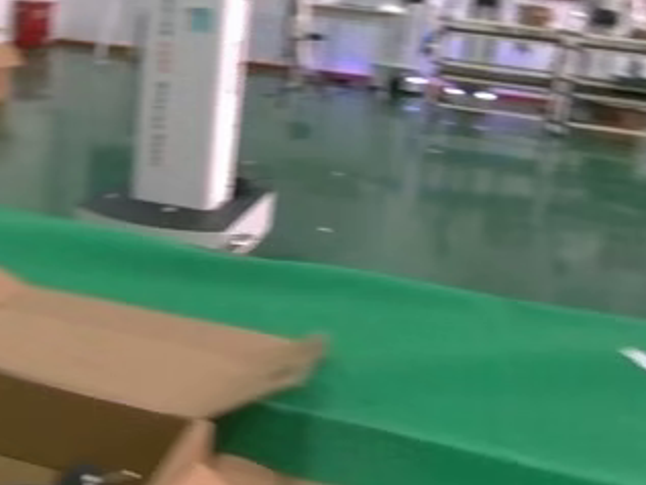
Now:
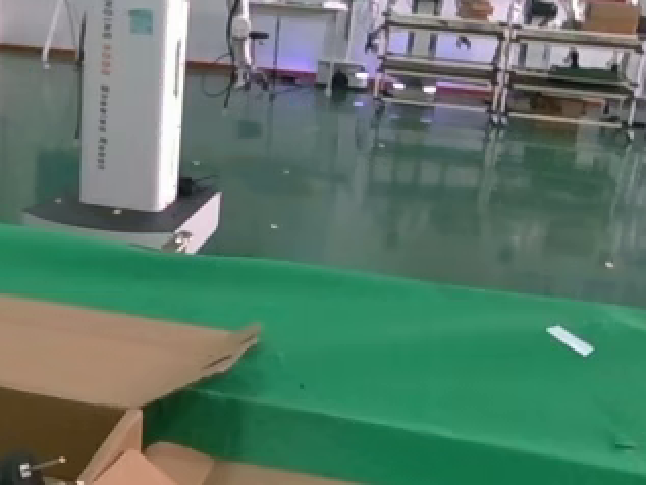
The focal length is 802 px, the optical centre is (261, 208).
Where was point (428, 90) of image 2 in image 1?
[485, 97]
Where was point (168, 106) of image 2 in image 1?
[223, 106]
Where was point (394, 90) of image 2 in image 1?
[449, 96]
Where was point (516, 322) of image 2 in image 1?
[592, 343]
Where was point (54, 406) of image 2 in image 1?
[117, 413]
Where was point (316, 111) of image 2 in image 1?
[369, 114]
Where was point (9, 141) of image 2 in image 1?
[63, 135]
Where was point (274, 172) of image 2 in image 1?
[325, 174]
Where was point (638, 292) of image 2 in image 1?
out of view
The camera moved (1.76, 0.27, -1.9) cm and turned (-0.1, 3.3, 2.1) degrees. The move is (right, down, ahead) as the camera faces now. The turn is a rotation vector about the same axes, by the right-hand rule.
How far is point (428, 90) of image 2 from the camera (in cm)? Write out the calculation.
Match in image 1: (485, 97)
Lens distortion: small
Without the rotation = (485, 97) rotated by (0.1, -3.3, -2.1) degrees = (432, 90)
Shift in x = 432 - 428 = 4 px, too small to triangulate
Depth ≈ 607.3 cm
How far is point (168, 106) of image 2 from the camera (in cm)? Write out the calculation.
Match in image 1: (223, 106)
Lens distortion: small
Without the rotation = (223, 106) rotated by (0.1, -3.3, -2.1) degrees = (173, 106)
Shift in x = 173 - 168 = 5 px, too small to triangulate
Depth ≈ 259.0 cm
